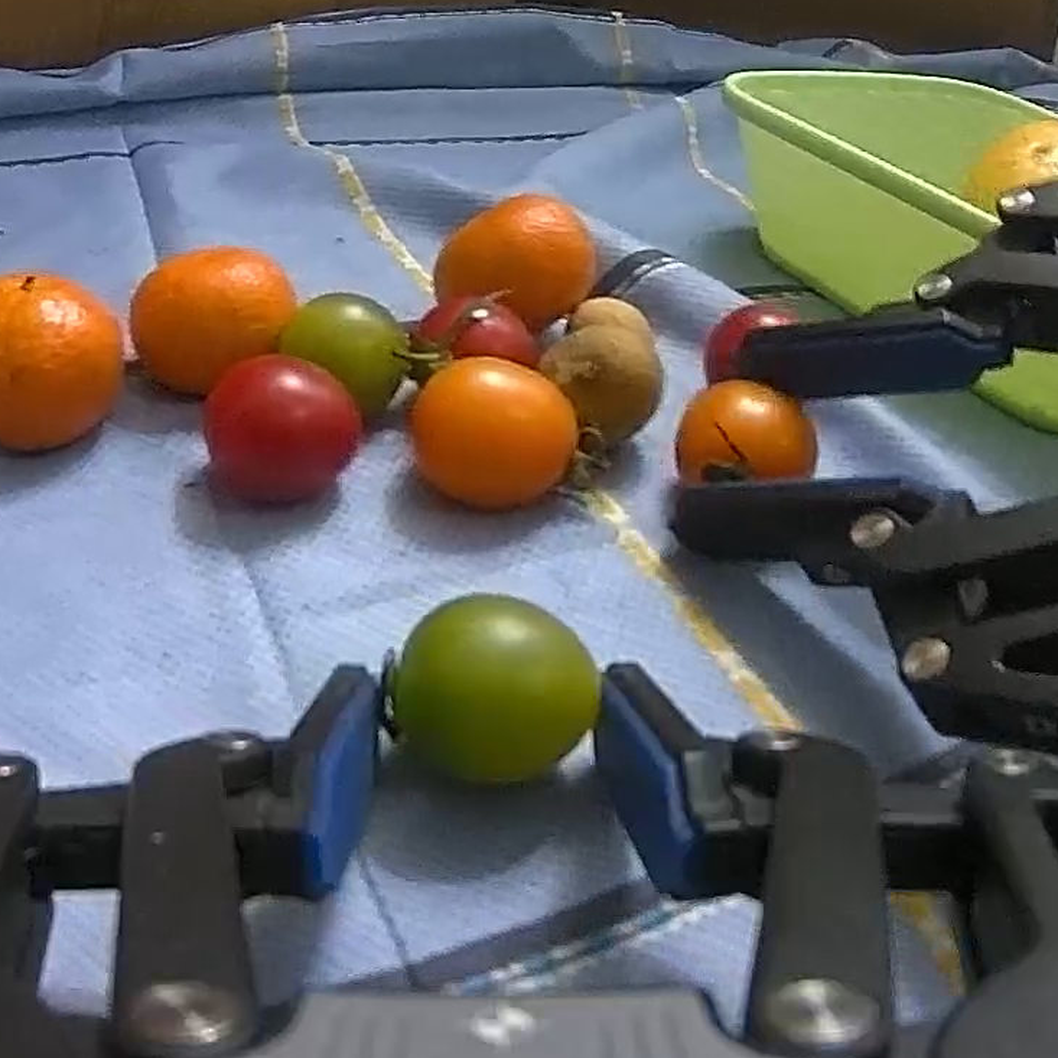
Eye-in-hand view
how wide is the green tomato at (x=494, y=689), more than 6 centimetres? Answer: No
For the log: distance between the yellow fruit at (x=1039, y=149) and the green tomato at (x=494, y=689)? Roughly is fine. Answer: 29 centimetres
